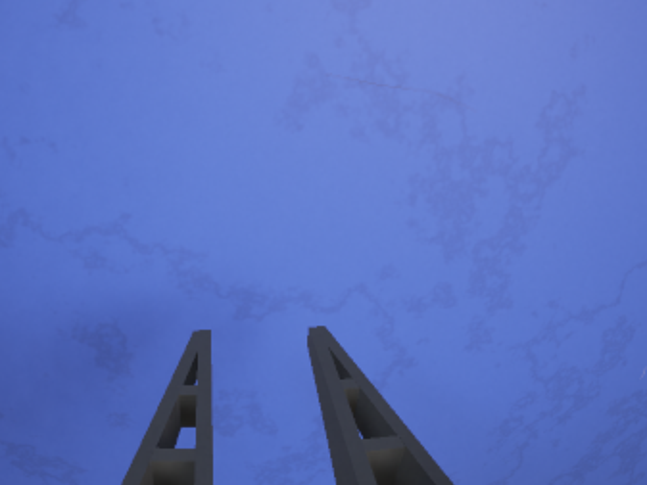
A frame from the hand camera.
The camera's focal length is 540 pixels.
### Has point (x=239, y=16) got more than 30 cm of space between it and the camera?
no

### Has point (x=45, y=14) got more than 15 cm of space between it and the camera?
no

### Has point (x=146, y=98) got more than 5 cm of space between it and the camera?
yes

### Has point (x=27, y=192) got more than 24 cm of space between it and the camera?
no

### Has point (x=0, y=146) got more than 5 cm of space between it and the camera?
yes

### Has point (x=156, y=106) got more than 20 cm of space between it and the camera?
no

